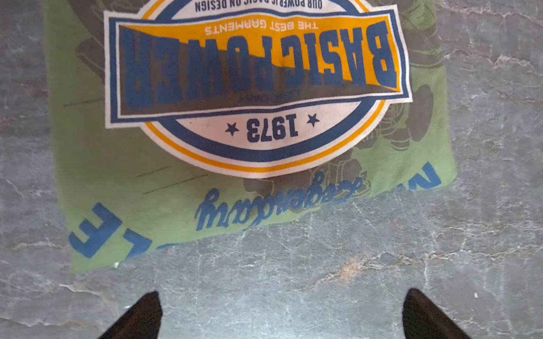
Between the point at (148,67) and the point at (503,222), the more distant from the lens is the point at (503,222).
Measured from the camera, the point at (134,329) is 8.3 centimeters away.
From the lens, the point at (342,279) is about 20.2 centimeters away.
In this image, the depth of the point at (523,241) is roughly 22.4 centimeters.
